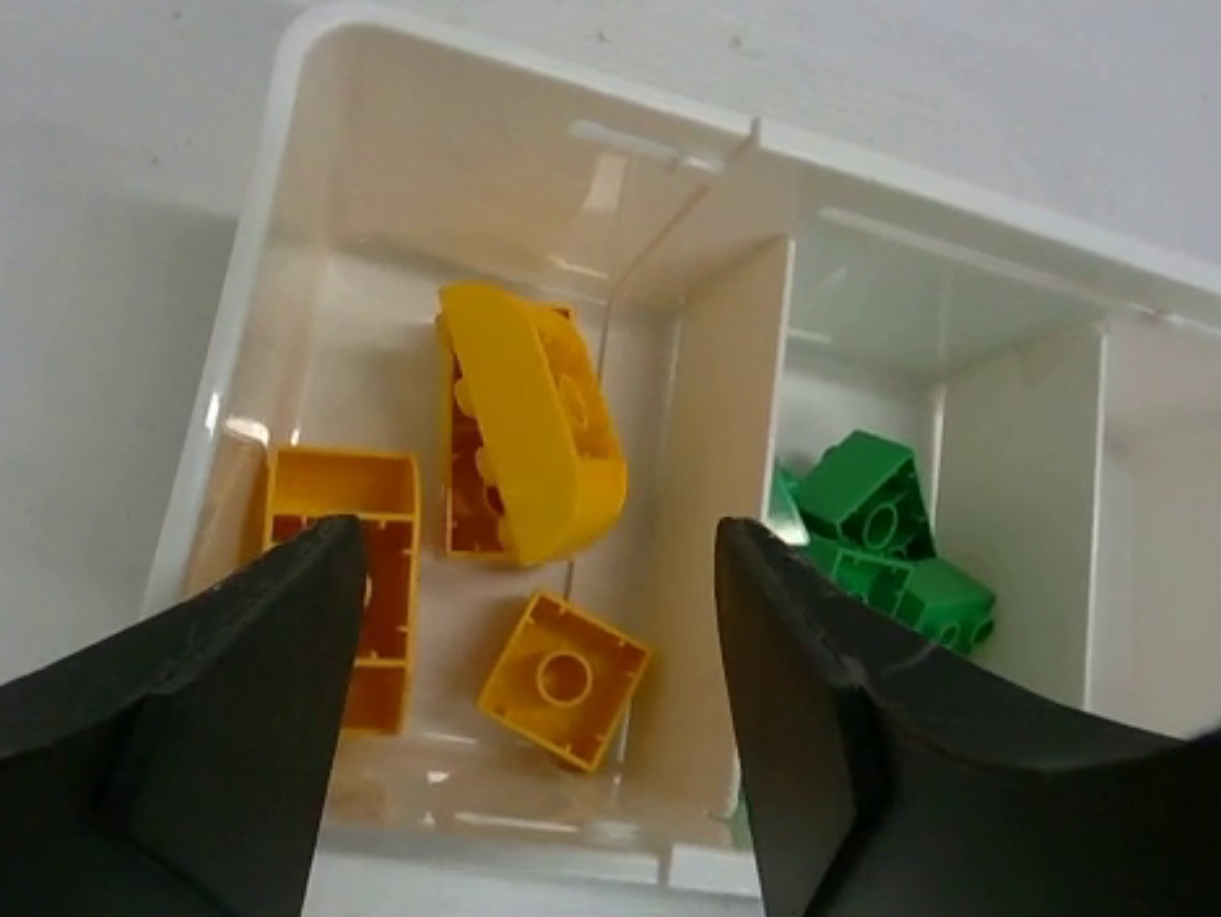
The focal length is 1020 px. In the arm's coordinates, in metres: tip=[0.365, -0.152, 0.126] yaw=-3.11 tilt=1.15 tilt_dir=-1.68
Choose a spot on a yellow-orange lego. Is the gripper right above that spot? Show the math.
Yellow-orange lego: pixel (567, 674)
Going straight down, the gripper lands at: (435, 595)
Error right in the picture ≈ 0.029 m
Error up in the picture ≈ -0.019 m
Picture right, in the arm's axes = (cos(yaw), sin(yaw)) = (cos(-3.11), sin(-3.11)) = (-1.000, -0.032)
Picture up, in the arm's axes = (-sin(yaw), cos(yaw)) = (0.032, -1.000)
Move = error right × picture right + error up × picture up = 0.029 × (-1.000, -0.032) + (-0.019) × (0.032, -1.000) = (-0.030, 0.018) m
New position = tip + move = (0.365, -0.152) + (-0.030, 0.018) = (0.335, -0.134) m
Length of the move = √((-0.030)² + 0.018²) = 0.035 m
Lined up (within 0.02 m)? 0.035 ≥ 0.02, so no
